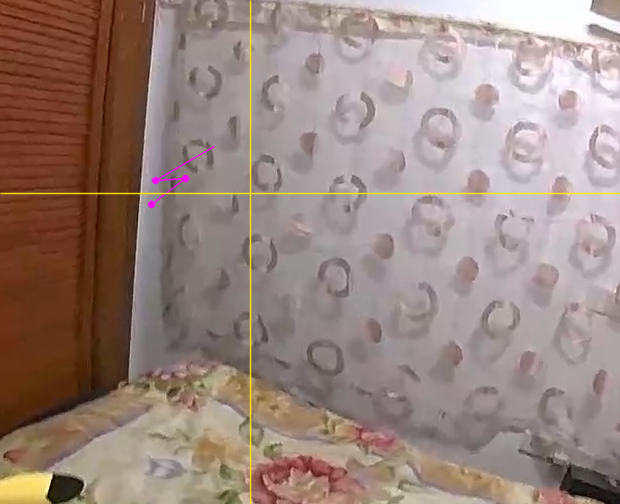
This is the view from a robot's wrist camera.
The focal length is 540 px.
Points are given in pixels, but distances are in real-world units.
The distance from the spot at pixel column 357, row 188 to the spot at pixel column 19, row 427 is 1.44m.
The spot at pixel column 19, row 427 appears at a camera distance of 1.09m.
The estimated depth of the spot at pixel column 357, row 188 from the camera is 2.06m.
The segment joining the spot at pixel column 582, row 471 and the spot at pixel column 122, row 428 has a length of 1.70m.
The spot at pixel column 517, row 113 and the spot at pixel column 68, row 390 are 1.75m apart.
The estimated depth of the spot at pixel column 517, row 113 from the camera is 1.85m.
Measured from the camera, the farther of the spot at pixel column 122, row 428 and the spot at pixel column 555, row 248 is the spot at pixel column 555, row 248.
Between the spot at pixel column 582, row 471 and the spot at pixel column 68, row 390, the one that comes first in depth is the spot at pixel column 68, row 390.
